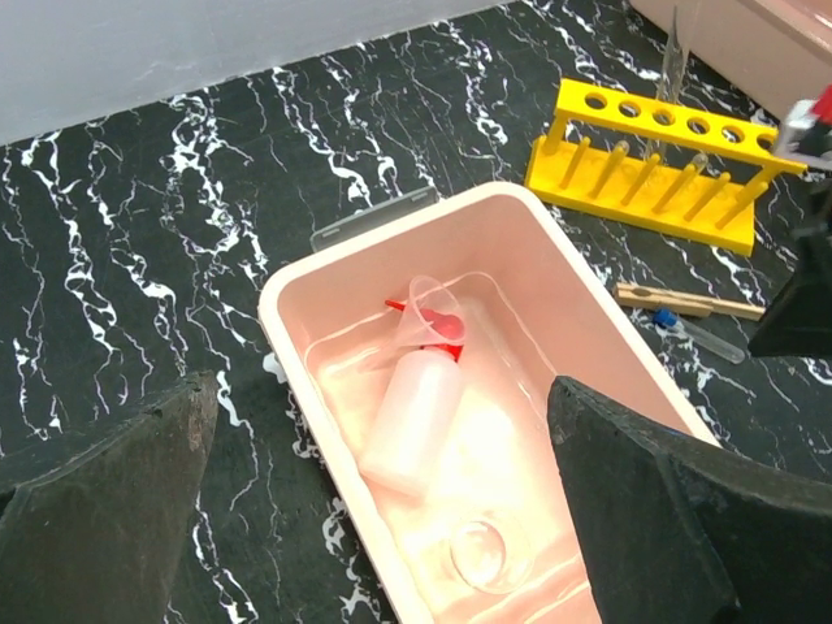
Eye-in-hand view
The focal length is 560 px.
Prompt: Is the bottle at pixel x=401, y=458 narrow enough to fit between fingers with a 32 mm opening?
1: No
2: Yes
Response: 1

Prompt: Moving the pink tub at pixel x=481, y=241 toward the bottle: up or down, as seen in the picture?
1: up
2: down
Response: 2

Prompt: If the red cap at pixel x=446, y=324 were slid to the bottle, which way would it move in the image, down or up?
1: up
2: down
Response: 2

